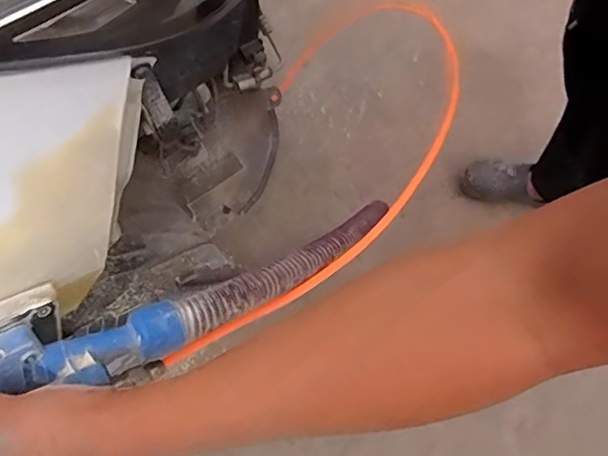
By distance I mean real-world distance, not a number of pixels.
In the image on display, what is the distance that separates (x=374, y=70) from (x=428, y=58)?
0.134 meters

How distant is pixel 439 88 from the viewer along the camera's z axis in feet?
4.307

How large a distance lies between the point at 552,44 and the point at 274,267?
1143 mm

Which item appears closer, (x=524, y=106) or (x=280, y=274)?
(x=280, y=274)

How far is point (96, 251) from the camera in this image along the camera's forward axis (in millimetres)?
414

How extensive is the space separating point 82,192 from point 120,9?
0.415 feet

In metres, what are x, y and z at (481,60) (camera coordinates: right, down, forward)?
(0.431, -0.408, 1.343)

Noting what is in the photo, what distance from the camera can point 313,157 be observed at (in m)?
1.262

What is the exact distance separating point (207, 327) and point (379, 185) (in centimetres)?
89.7

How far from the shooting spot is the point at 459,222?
4.001 ft

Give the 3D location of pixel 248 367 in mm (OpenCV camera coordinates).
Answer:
(-32, 81, 312)

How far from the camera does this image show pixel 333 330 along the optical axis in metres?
0.320

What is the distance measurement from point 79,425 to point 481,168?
109.7 centimetres

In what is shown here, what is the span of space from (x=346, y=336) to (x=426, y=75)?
3.673 feet

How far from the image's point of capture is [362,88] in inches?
51.11

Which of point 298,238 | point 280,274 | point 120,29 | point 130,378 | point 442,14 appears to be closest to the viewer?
point 120,29

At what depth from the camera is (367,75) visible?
130.0 cm

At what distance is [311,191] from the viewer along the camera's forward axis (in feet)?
4.083

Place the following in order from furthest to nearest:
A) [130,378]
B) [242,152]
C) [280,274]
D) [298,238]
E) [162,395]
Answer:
1. [298,238]
2. [242,152]
3. [280,274]
4. [130,378]
5. [162,395]

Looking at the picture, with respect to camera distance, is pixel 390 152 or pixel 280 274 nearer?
pixel 280 274

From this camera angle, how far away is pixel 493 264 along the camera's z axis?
0.307 metres

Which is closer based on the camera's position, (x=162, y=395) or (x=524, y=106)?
(x=162, y=395)

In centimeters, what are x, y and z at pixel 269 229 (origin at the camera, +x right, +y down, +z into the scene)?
(-7.6, 0.4, 120.2)
